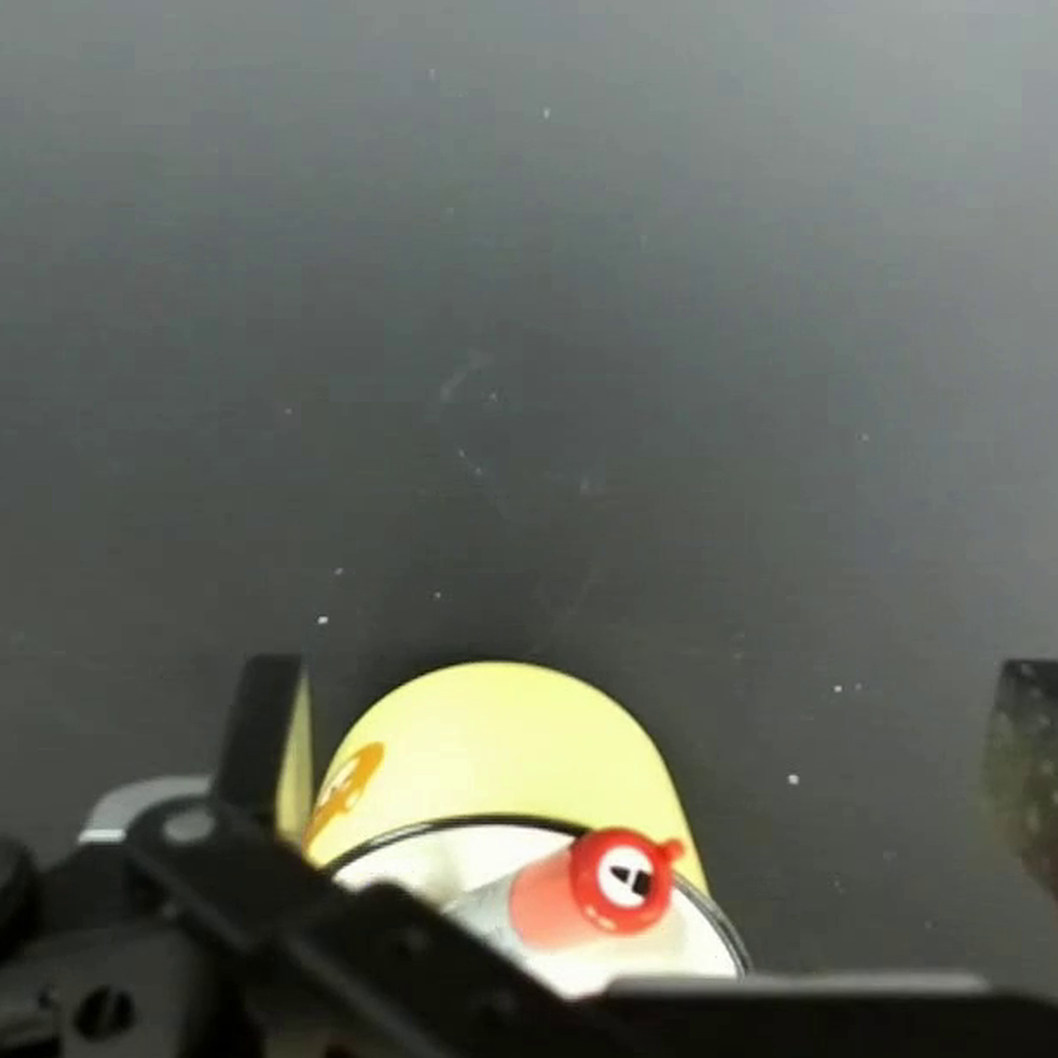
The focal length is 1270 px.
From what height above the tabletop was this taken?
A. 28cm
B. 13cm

A. 28cm

